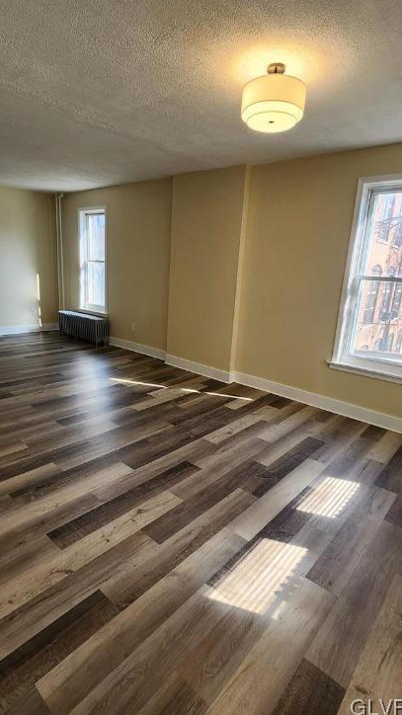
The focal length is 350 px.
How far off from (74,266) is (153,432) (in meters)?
4.69

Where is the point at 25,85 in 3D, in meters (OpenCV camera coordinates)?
(-1.15, -1.78, 2.25)

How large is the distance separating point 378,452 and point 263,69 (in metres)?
2.84

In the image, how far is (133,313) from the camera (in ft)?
18.5

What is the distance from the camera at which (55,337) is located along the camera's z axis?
6.39 m

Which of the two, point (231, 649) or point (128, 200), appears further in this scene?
point (128, 200)

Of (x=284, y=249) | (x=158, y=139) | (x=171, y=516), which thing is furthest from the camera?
(x=284, y=249)

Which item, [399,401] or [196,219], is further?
[196,219]

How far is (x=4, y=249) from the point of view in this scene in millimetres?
6035

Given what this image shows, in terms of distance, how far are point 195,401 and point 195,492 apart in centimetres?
154

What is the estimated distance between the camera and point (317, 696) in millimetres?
1244

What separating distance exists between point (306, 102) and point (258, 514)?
8.75 feet

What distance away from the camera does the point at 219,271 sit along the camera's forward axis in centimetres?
425

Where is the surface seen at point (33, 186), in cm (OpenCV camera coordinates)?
(-277, -283, 569)

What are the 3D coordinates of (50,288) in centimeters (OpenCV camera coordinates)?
(-295, -135, 683)

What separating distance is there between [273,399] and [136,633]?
2825 mm

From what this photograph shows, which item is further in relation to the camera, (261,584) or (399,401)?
(399,401)

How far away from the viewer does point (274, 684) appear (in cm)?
127

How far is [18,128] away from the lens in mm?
3035

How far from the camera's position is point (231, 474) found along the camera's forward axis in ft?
8.15

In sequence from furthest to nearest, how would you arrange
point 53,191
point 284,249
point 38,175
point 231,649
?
1. point 53,191
2. point 38,175
3. point 284,249
4. point 231,649

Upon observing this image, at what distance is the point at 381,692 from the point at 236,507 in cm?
102

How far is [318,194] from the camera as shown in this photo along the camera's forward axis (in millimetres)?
3469
